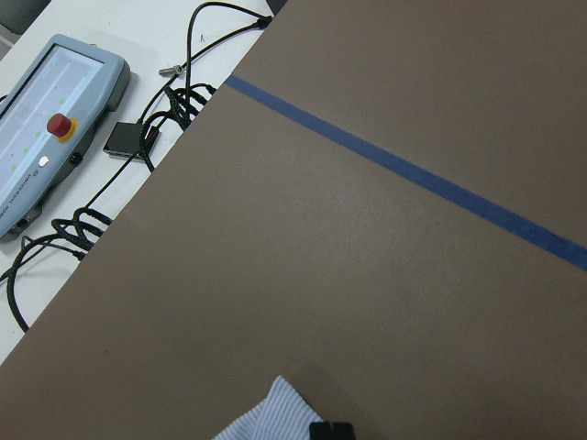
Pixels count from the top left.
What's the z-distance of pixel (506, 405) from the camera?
191 millimeters.
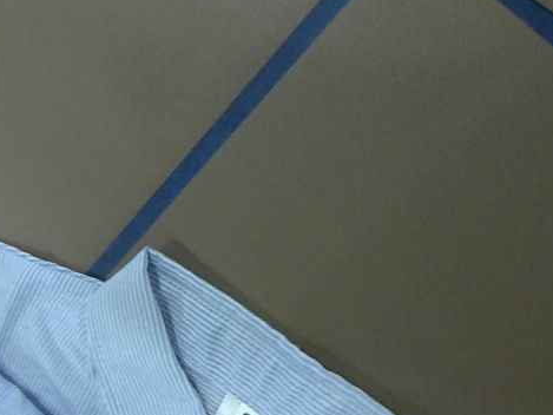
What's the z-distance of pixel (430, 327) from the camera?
225 millimeters.
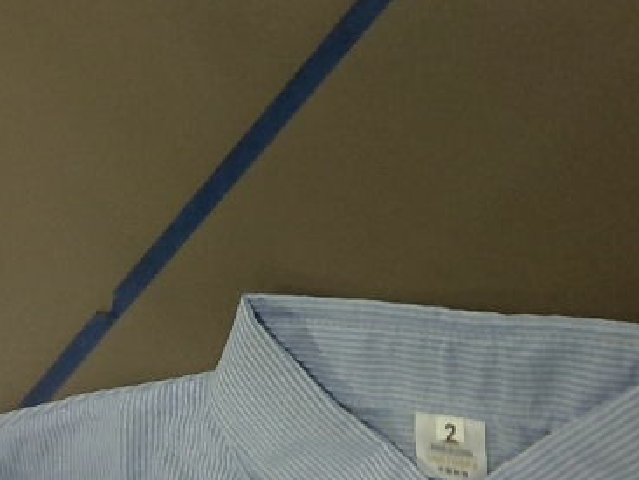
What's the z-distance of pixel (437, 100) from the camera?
275 millimeters.
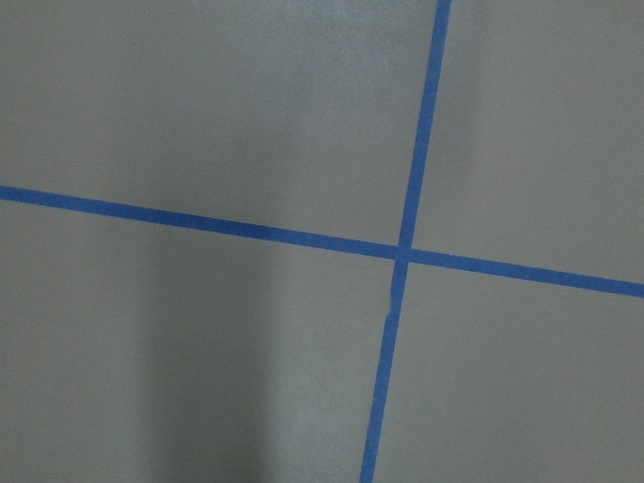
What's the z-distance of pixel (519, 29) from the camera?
336 millimeters.
